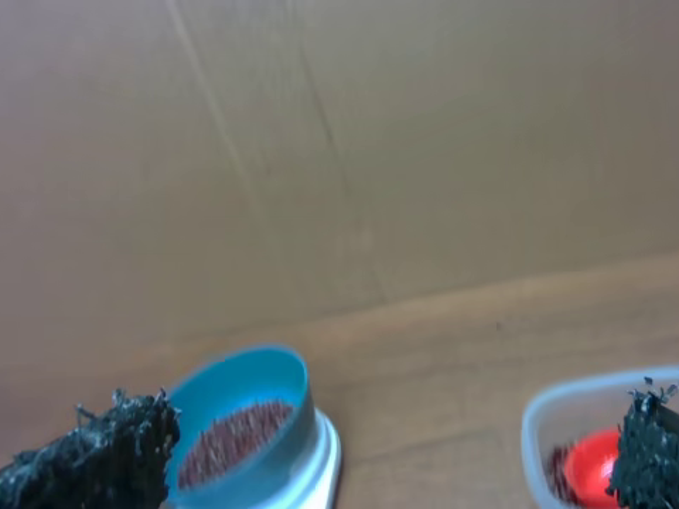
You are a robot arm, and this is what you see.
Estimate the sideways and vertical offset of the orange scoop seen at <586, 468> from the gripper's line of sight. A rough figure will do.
Slide 14 centimetres to the right and 22 centimetres down.

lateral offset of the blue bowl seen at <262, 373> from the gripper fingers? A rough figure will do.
15 centimetres to the left to line up with the blue bowl seen at <262, 373>.

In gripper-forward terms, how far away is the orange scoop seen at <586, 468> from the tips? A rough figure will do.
Something like 17 centimetres.

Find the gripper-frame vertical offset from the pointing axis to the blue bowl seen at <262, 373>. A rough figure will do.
The up/down offset of the blue bowl seen at <262, 373> from the tool axis, in the end effector's frame, is 25 centimetres down.

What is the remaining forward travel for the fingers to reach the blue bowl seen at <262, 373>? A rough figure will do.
Estimated 32 centimetres.

